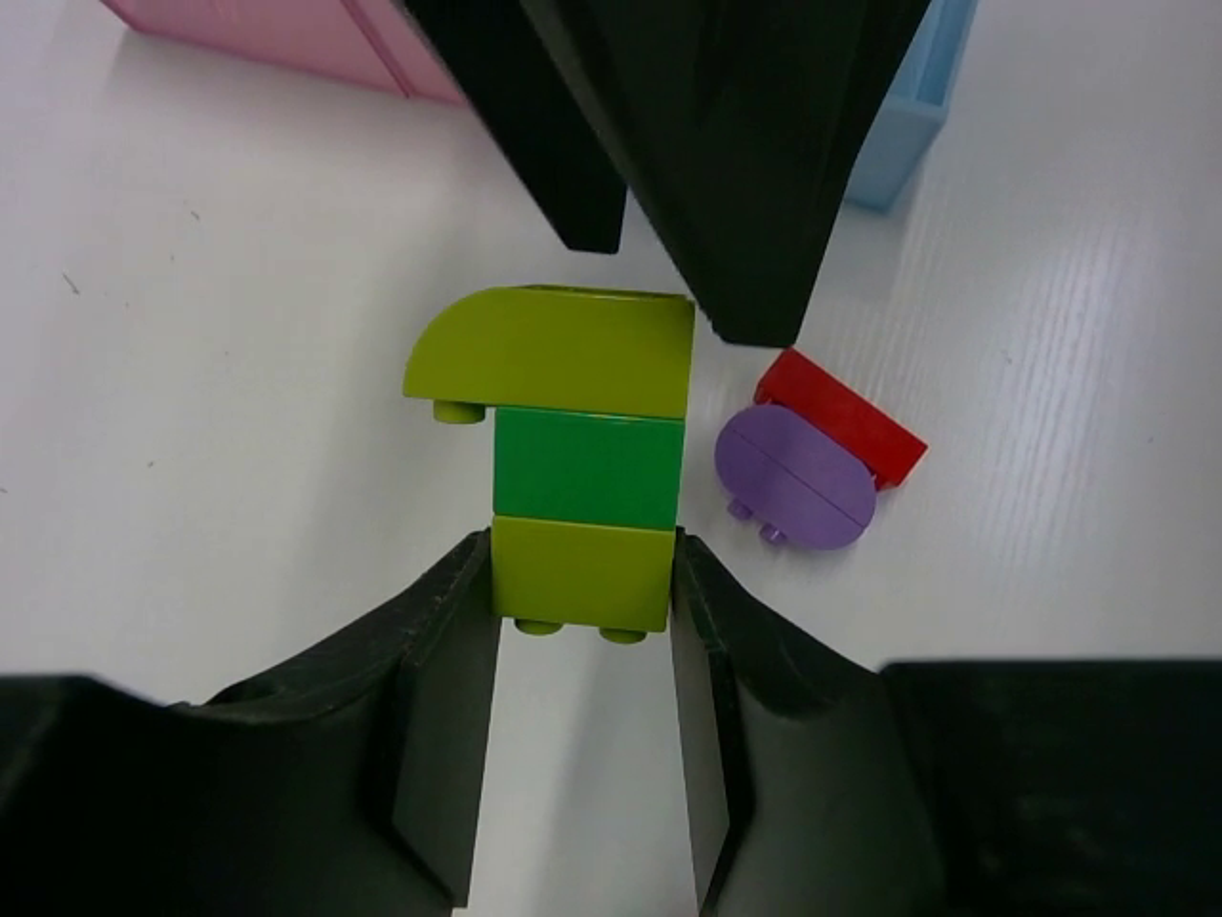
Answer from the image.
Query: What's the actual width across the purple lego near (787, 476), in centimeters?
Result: Around 4.0 centimeters across.
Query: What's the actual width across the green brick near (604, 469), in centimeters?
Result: Around 1.8 centimeters across.
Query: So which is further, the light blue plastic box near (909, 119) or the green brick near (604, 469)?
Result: The more distant is the light blue plastic box.
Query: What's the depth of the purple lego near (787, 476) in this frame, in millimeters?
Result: The camera is 273 millimeters from the purple lego near (787, 476).
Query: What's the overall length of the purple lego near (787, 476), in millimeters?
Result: Approximately 61 millimeters.
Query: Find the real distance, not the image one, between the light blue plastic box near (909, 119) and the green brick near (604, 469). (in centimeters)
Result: I get 19.0 centimeters.
